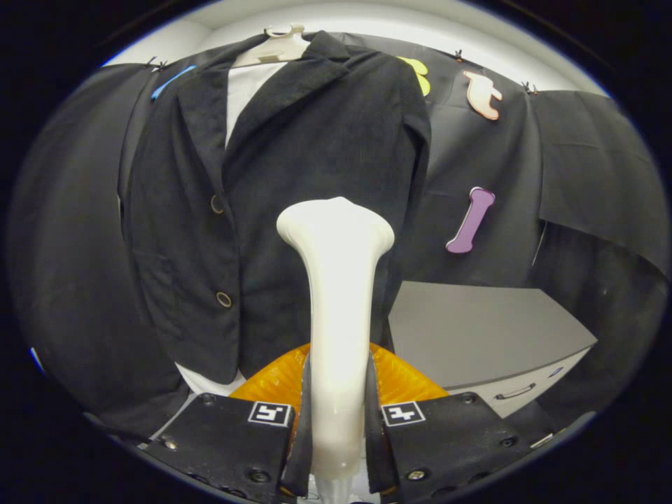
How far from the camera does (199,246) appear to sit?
22.3 cm

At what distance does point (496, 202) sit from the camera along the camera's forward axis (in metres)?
0.69

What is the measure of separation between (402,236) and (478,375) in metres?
0.24

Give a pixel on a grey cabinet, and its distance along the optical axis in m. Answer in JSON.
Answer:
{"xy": [482, 328], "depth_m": 0.304}

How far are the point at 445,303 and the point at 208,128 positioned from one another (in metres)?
0.50

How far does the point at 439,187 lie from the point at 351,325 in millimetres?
723

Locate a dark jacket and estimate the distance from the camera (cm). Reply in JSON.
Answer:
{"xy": [276, 206], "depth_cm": 22.1}

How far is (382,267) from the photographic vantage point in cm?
26.7

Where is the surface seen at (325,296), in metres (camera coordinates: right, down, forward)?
(-0.006, 0.027, 0.120)

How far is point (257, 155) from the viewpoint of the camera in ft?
0.67

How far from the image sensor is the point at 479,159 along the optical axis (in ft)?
2.05

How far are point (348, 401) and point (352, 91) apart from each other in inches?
12.50

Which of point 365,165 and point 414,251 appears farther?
point 414,251

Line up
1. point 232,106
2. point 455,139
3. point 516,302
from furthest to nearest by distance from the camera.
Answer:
point 455,139, point 516,302, point 232,106

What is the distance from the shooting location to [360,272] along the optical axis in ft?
0.42

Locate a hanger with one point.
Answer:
(276, 46)

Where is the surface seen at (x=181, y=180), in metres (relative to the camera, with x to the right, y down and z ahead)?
(-0.182, -0.096, 0.205)

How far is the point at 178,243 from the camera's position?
0.727 ft

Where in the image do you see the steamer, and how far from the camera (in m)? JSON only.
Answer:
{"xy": [337, 280], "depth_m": 0.122}

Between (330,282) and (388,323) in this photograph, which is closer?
(330,282)

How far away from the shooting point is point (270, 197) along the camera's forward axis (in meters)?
0.22
